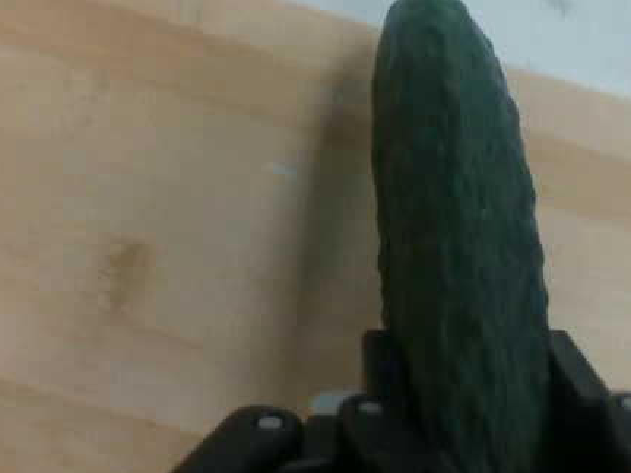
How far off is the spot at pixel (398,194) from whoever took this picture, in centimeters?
17.0

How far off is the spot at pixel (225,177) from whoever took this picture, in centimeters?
24.9

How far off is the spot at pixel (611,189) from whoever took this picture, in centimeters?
25.5

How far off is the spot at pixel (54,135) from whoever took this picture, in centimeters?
24.7

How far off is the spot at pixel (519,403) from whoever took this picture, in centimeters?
14.6

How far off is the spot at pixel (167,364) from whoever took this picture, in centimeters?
23.4

